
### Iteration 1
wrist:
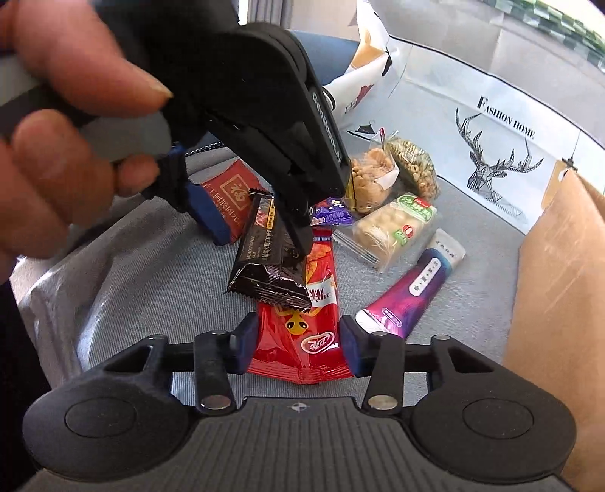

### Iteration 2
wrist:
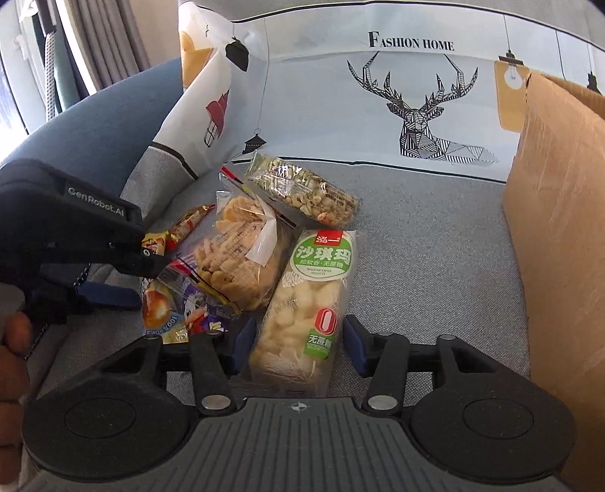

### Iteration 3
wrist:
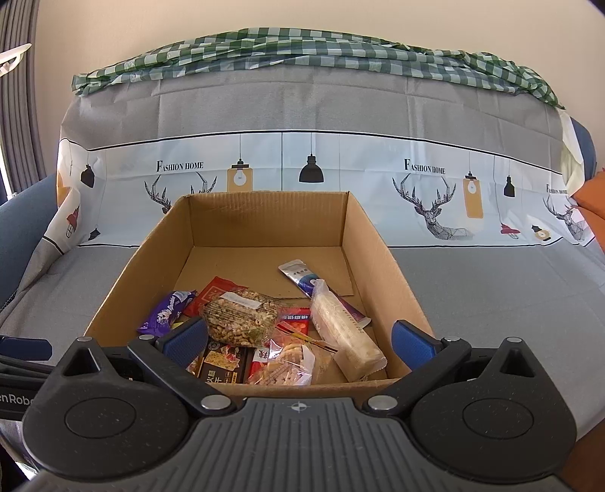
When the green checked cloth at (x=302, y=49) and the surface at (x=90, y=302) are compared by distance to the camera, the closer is the surface at (x=90, y=302).
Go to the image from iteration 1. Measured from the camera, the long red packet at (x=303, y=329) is 16.5 centimeters away.
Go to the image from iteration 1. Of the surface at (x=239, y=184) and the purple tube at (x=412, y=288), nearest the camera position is the purple tube at (x=412, y=288).
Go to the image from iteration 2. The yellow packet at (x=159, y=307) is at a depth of 17.1 centimeters.
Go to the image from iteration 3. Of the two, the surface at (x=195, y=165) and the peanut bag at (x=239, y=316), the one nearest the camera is the peanut bag at (x=239, y=316).
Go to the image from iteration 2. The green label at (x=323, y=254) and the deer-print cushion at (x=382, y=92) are 30.1 centimeters apart.
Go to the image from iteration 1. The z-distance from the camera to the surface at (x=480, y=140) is 41.3 centimeters.
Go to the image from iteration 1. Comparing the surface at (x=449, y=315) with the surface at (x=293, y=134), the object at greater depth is the surface at (x=449, y=315).
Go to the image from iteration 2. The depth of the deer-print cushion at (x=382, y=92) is 34.2 centimeters.
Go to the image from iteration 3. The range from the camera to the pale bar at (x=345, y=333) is 27.1 centimeters.
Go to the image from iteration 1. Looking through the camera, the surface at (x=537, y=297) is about 17.4 centimeters away.
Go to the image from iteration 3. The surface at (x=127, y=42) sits 58.8 centimeters from the camera.
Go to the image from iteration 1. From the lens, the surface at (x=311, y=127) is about 9.8 centimeters away.
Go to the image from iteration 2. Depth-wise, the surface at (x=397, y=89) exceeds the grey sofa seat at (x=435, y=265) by 14.8 centimeters.
